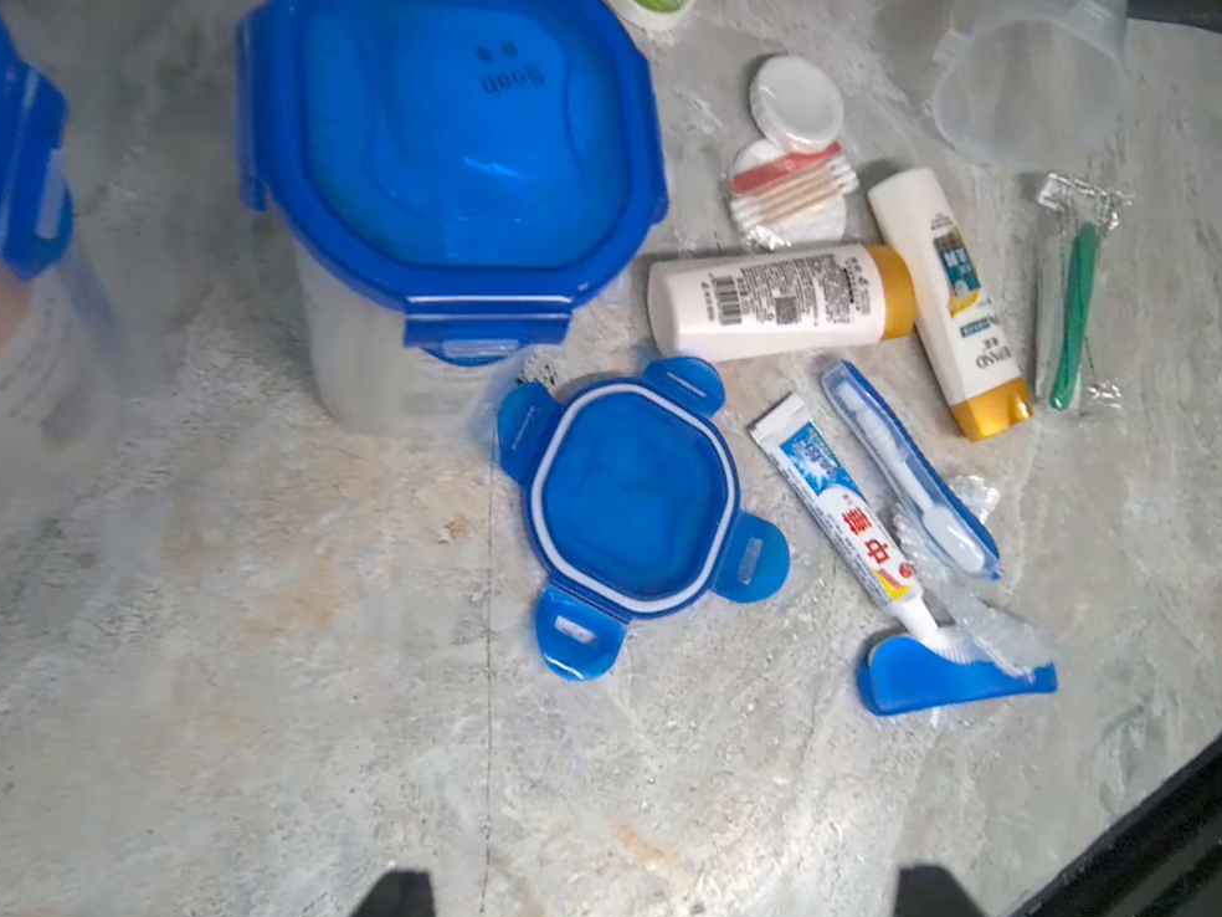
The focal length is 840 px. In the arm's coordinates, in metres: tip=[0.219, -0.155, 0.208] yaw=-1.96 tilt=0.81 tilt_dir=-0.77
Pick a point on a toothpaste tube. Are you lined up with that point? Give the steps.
Toothpaste tube: pixel (789, 435)
Going straight down, the gripper lands at: (437, 749)
Offset right in the picture ~ 0.136 m
Offset up in the picture ~ 0.112 m
Picture right, in the arm's axes = (cos(yaw), sin(yaw)) = (cos(-1.96), sin(-1.96)) = (-0.379, -0.925)
Picture up, in the arm's axes = (-sin(yaw), cos(yaw)) = (0.925, -0.379)
Move = offset right * picture right + offset up * picture up = 0.136 * (-0.379, -0.925) + 0.112 * (0.925, -0.379) = (0.052, -0.168) m
Target = tip + move = (0.219, -0.155) + (0.052, -0.168) = (0.271, -0.323) m
Length of the move = sqrt(0.052**2 + (-0.168)**2) = 0.176 m
Lined up (within 0.02 m)? 0.176 >= 0.02, so no
